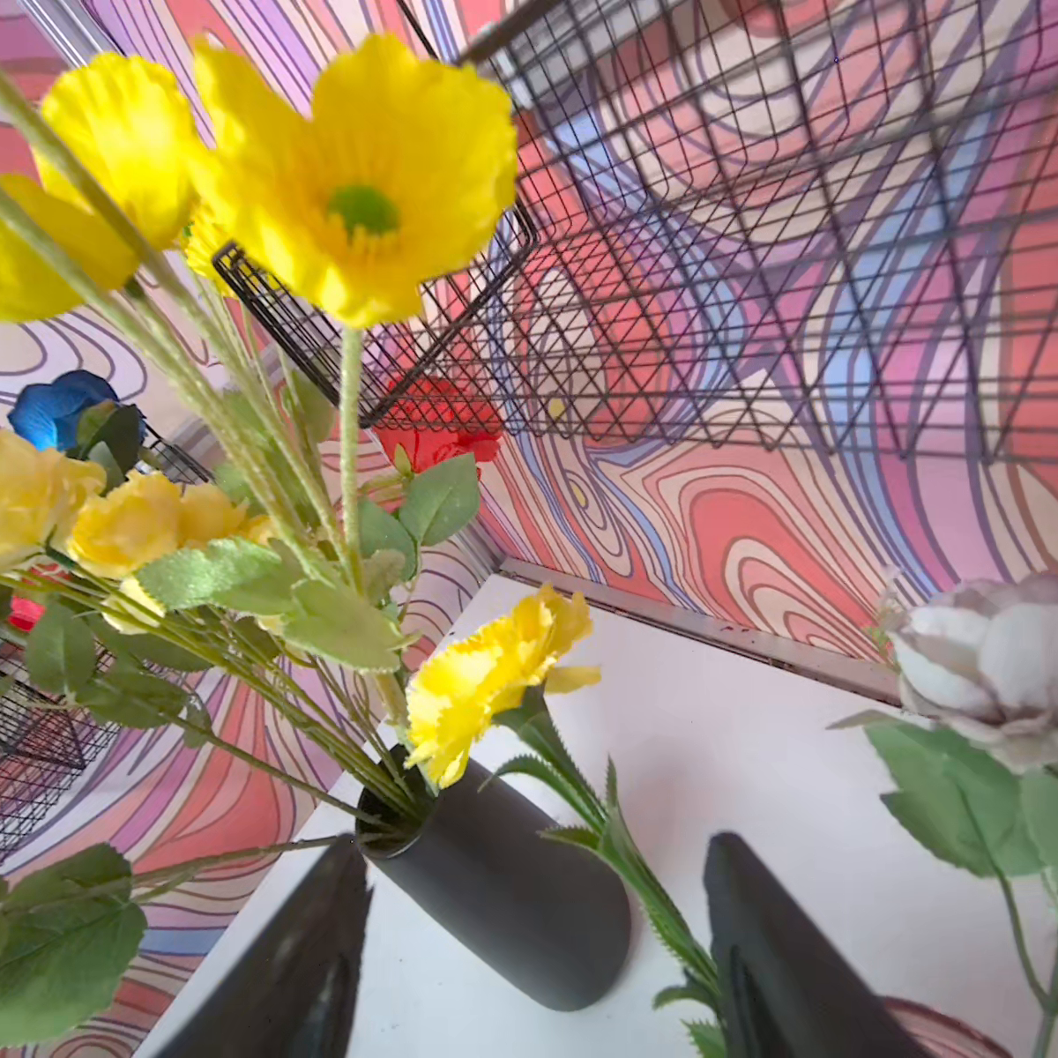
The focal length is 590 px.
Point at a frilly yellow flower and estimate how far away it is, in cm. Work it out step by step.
Position in the image: (470, 681)
Opposite edges: (410, 741), (589, 614)
Size in pixels = √((589 - 410)² + (741 - 614)²) = 219 px
Actual size ≈ 6.7 cm
Depth = focal length × actual size / size in pixels = 590 × 6.7 / 219 = 18.1 cm
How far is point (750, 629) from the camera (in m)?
0.56
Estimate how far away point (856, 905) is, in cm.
37.1
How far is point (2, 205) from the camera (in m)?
0.09
